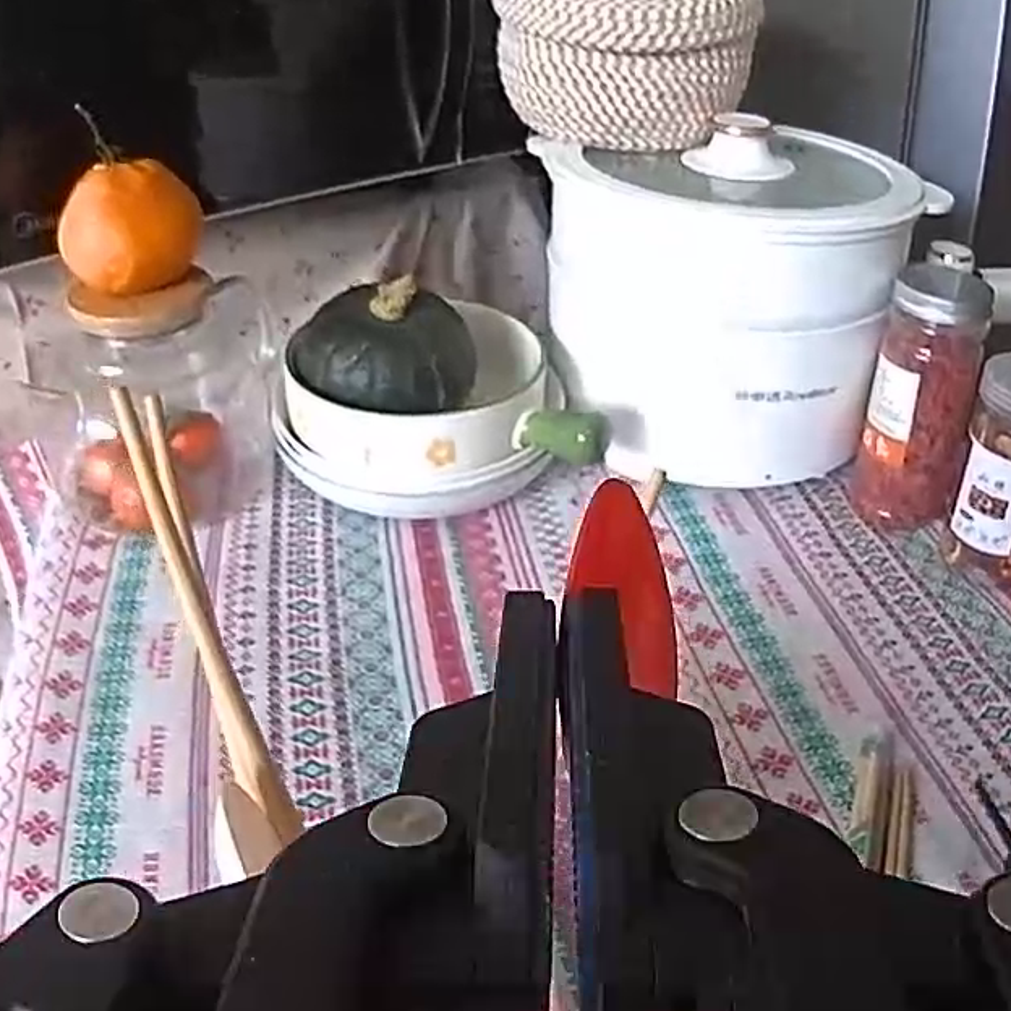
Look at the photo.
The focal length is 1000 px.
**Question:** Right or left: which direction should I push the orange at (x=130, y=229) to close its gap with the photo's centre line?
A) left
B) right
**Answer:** B

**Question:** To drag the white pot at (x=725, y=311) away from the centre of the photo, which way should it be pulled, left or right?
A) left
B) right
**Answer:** B

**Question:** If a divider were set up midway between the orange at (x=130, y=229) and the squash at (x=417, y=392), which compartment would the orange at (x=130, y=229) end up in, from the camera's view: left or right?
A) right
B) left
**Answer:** B

